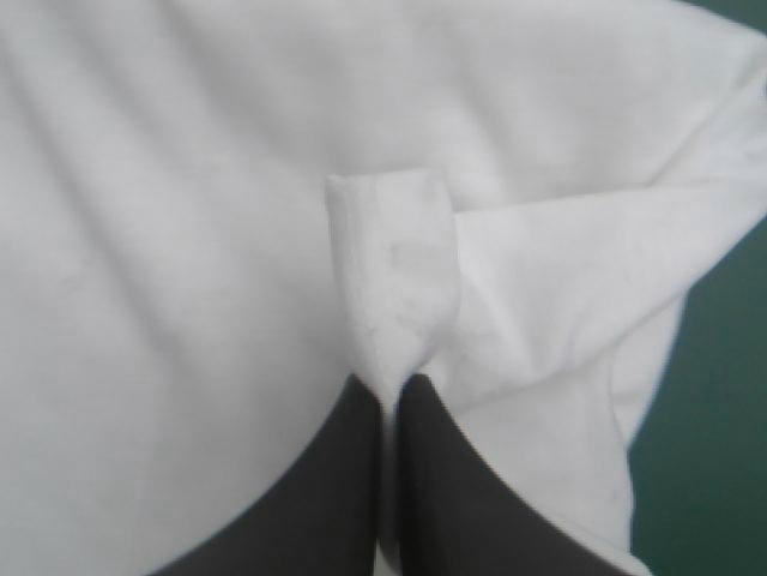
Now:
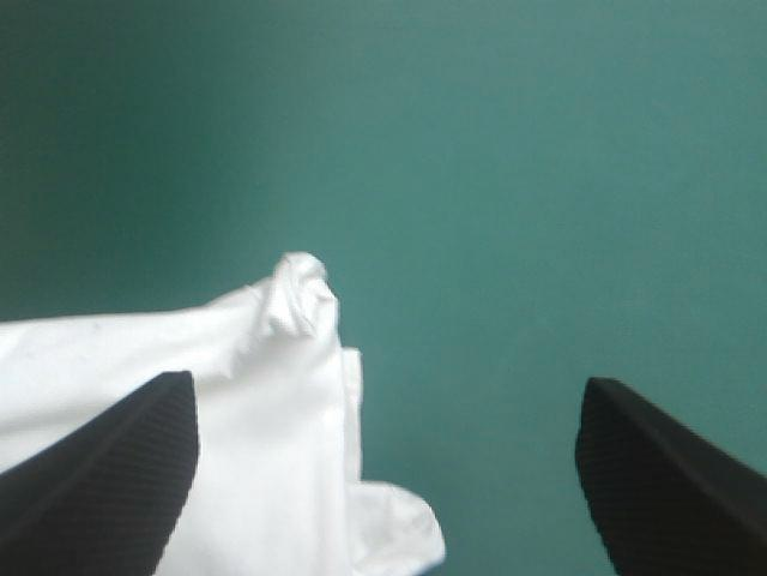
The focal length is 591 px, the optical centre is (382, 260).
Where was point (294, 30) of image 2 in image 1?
out of view
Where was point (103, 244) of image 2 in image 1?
out of view
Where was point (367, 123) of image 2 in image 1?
out of view
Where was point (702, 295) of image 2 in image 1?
out of view
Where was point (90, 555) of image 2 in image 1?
on the gripper
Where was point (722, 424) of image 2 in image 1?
out of view
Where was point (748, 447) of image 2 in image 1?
out of view
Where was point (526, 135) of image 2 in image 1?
out of view
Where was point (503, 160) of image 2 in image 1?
out of view
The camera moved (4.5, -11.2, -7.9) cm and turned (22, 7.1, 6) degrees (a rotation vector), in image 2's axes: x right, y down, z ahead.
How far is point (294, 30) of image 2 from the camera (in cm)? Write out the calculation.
Same point in image 1: out of view, so can't triangulate
Depth by eye ≈ 35.5 cm
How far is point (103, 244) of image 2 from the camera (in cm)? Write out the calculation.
Same point in image 1: out of view, so can't triangulate
Depth by eye ≈ 30.0 cm
